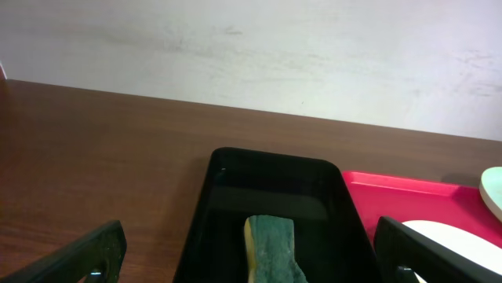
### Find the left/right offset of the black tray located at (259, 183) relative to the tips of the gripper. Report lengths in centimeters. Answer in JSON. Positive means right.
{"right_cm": 1.1}

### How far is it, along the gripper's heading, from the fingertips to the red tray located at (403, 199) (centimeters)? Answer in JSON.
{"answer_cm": 24.8}

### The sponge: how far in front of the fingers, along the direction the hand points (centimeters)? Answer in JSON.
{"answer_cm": 13.1}

